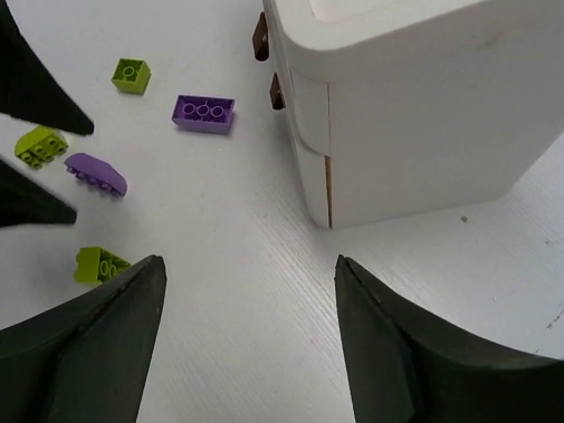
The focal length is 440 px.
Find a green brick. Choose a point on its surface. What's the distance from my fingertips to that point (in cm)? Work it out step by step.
Where the fingertips would meet: pixel (249, 267), depth ≈ 14.9 cm
Green brick: pixel (132, 73), depth ≈ 49.6 cm
Ahead = object depth - fingertip depth = 49.6 - 14.9 = 34.7 cm
Right of the fingertips ≈ -14.9 cm
Down from the fingertips ≈ -18.2 cm
Total distance = √(ahead² + right² + down²) = √(34.7² + (-14.9)² + (-18.2)²) = 41.9 cm
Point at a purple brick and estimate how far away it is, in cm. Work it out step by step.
Position in the image: (197, 114)
Opposite edges: (201, 132), (204, 97)
Apparent span = √((204 - 201)² + (132 - 97)²) = 35 px
Real span ≈ 3.8 cm
Distance = focal length · real span / apparent span = 440 · 3.8 / 35 = 47.8 cm
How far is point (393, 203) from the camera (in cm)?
37.8
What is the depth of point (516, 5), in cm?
18.2
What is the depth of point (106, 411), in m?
0.097
